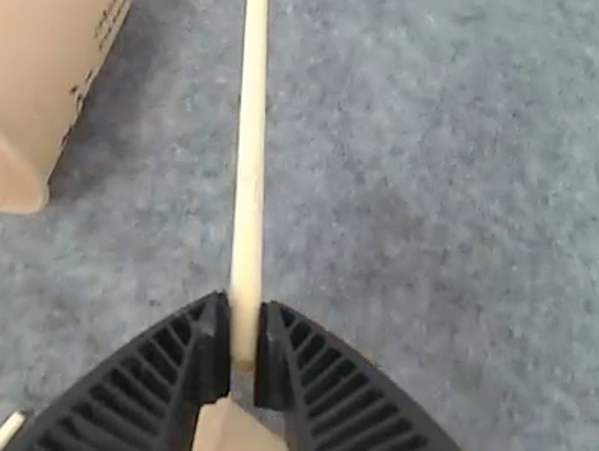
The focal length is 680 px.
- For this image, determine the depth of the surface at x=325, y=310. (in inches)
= 9.0
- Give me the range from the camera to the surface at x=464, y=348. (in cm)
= 23.4
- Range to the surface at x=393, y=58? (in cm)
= 25.4
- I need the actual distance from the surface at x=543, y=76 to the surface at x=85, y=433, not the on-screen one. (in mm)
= 227
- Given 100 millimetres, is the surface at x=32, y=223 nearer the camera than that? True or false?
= false
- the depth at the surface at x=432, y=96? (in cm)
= 25.3
